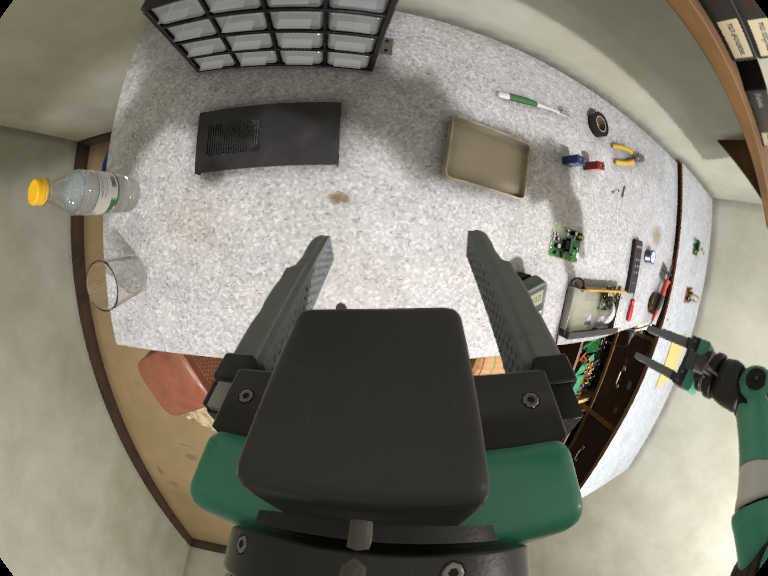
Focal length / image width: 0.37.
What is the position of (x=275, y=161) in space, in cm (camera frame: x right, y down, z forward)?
(-15.5, -18.1, 35.6)

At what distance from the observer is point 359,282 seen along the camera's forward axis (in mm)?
443

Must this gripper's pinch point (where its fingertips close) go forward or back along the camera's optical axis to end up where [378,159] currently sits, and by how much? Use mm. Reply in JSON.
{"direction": "forward", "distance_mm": 235}

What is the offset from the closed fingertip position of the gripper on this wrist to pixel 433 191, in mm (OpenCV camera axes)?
(70, -128, 263)

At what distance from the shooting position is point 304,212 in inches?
15.79

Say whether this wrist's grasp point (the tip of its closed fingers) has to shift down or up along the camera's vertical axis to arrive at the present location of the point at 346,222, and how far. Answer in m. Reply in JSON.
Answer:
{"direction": "up", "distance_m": 0.073}

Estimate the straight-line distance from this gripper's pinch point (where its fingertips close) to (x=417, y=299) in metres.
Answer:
0.31

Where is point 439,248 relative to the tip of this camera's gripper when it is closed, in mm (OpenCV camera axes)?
(82, -39, 288)

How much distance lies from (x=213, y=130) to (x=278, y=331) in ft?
1.32

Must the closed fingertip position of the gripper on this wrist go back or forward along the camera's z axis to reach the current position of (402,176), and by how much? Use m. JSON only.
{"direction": "forward", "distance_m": 0.248}

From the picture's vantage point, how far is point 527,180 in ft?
1.49

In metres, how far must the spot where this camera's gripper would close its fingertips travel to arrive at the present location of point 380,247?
0.27

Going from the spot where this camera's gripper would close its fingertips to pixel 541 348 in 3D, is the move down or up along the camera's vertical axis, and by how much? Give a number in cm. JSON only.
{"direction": "down", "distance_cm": 4.5}

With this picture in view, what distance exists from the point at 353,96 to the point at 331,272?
0.28 meters

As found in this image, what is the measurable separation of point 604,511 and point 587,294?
177.6 cm

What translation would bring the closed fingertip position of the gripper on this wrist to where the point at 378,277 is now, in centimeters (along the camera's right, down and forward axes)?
(-1.8, 0.9, 28.0)

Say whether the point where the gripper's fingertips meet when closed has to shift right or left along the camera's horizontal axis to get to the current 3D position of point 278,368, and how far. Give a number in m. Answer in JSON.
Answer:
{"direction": "left", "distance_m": 0.025}

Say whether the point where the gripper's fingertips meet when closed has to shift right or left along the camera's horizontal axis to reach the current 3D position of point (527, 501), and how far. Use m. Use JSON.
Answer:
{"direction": "right", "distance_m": 0.016}

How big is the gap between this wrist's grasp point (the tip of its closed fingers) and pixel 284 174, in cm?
30.2

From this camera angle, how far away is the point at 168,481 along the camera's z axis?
1.28 meters
